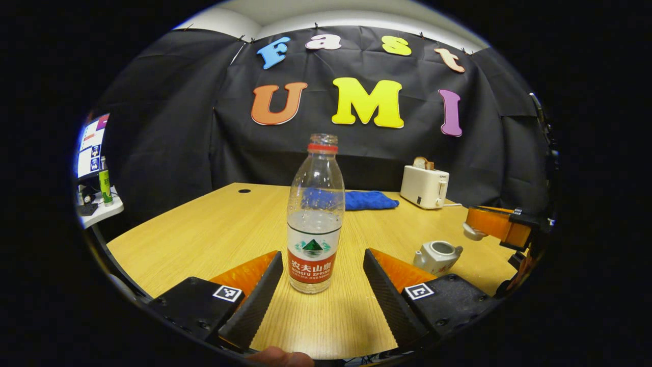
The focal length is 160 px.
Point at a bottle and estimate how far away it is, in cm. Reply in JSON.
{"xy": [316, 203], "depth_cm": 13.7}
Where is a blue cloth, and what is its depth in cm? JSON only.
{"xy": [363, 200], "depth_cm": 49.6}
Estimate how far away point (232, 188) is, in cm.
61.7
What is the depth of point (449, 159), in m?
0.649
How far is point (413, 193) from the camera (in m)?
0.554
